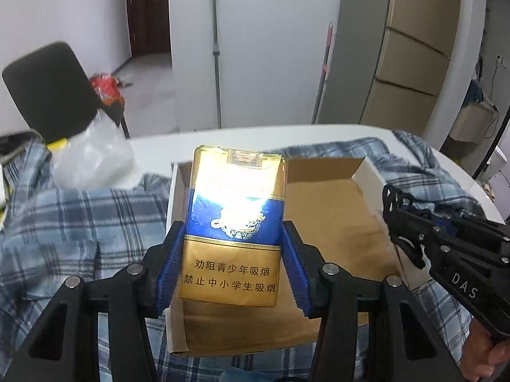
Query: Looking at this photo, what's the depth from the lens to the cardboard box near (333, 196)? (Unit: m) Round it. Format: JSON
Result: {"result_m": 0.26}
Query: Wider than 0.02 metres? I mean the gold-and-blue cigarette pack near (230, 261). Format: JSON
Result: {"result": true}
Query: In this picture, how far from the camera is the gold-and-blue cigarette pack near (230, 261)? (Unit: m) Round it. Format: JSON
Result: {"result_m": 0.10}
